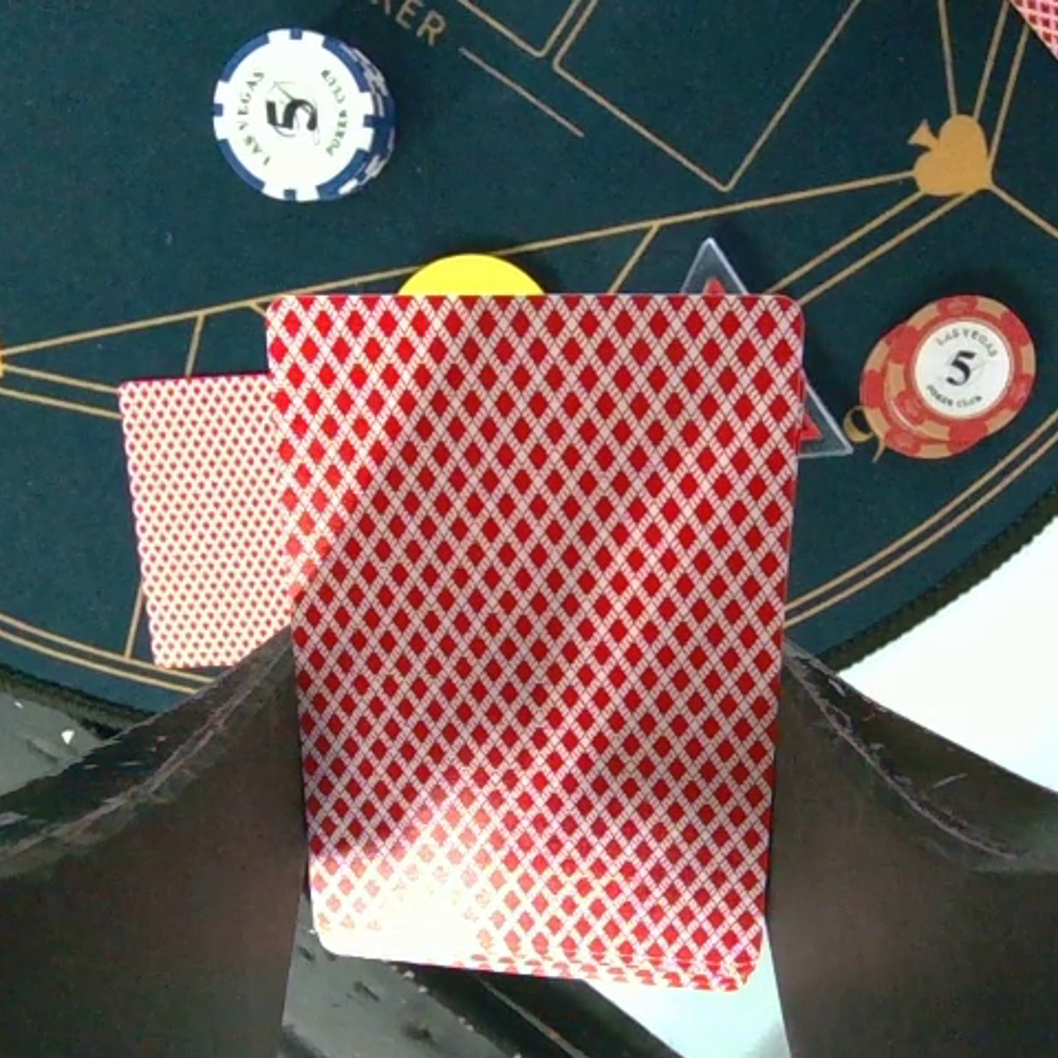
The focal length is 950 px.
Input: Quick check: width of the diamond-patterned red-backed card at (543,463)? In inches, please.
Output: The diamond-patterned red-backed card at (543,463): about 2.4 in.
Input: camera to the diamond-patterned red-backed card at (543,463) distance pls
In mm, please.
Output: Its depth is about 115 mm.
